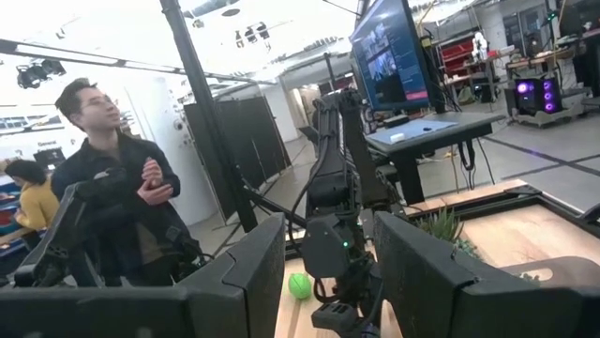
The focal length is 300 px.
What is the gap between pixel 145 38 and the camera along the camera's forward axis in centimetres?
381.5

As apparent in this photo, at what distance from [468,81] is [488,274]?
18.986 feet

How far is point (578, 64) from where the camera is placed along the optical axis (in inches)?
149.60

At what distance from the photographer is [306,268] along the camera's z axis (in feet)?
1.302

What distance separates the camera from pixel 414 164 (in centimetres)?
115.5

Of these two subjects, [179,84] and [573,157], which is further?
[179,84]

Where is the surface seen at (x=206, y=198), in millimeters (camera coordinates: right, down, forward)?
(-1391, 410, 4498)

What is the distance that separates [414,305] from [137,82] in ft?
14.952

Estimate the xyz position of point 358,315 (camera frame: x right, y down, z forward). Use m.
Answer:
(0.079, 0.199, 0.417)

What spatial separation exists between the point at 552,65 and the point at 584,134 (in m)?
1.123

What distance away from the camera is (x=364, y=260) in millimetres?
449

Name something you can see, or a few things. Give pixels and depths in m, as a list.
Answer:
- table [506, 230]: 0.668 m

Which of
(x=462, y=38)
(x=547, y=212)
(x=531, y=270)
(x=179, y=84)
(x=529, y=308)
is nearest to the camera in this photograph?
(x=529, y=308)

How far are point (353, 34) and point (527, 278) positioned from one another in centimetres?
134.4

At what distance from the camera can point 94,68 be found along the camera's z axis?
363.5 centimetres

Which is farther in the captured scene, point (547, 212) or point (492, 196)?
point (492, 196)

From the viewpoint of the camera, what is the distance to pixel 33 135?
363.9 centimetres

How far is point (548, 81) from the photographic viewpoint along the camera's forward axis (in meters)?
3.858
